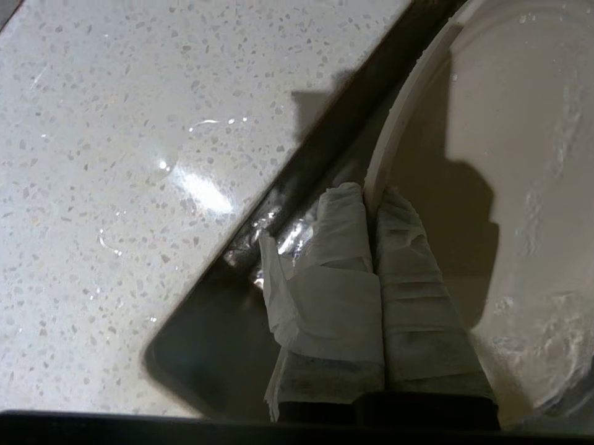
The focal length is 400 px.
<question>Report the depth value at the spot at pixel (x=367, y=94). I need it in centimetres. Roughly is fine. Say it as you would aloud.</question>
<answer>Twenty-one centimetres.</answer>
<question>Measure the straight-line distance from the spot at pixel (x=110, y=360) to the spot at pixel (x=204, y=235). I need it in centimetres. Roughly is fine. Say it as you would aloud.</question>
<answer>Nine centimetres.</answer>
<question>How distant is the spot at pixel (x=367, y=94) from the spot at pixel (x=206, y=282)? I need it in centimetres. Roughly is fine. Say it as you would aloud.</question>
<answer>Thirteen centimetres.</answer>
